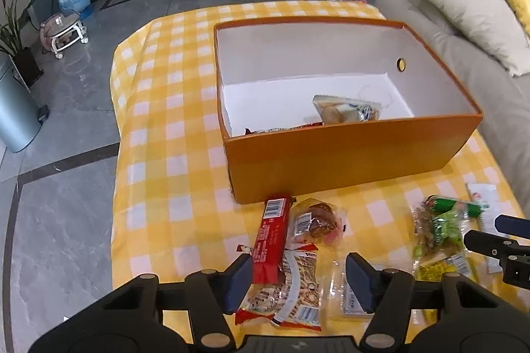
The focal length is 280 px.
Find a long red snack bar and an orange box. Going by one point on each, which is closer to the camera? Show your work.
Long red snack bar: at (267, 254), depth: about 23.0 cm
Orange box: at (274, 63), depth: about 39.4 cm
Compare the depths: 23.0 < 39.4
Closer to the camera: long red snack bar
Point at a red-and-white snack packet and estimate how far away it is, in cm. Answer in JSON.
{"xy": [292, 305], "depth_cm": 22.5}
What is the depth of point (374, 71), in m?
0.452
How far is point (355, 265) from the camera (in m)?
0.127
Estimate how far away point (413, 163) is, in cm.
33.2
